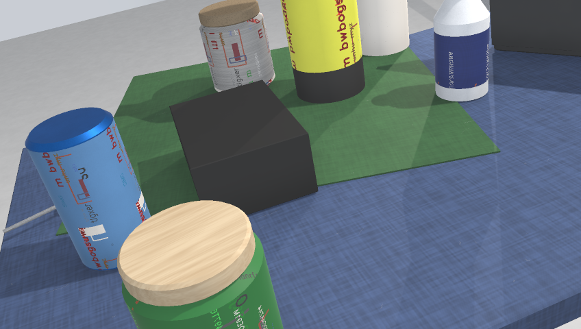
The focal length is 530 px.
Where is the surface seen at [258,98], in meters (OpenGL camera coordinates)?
(-0.032, 0.067, -0.531)

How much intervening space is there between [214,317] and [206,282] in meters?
0.022

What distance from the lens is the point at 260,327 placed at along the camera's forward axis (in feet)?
0.984

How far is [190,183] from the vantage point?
1.747 ft

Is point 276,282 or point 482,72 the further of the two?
point 482,72

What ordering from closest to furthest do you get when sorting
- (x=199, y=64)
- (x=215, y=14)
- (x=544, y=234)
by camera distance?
(x=544, y=234) < (x=215, y=14) < (x=199, y=64)

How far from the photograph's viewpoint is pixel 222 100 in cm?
54.3

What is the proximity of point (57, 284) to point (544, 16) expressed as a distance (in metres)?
0.596

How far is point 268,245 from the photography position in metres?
0.430

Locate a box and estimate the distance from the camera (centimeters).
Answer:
[245, 148], 44.5 centimeters

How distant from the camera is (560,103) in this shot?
546 millimetres

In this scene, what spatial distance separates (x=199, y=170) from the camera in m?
0.433

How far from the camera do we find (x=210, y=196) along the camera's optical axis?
1.468 feet

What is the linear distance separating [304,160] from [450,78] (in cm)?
21.9

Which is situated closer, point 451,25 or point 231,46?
point 451,25

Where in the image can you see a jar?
[236,44]

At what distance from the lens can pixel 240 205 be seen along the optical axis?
0.461 meters

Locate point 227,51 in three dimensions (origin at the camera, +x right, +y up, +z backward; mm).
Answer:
(-80, 143, -668)

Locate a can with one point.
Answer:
[89, 181]

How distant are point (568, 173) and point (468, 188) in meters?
0.083
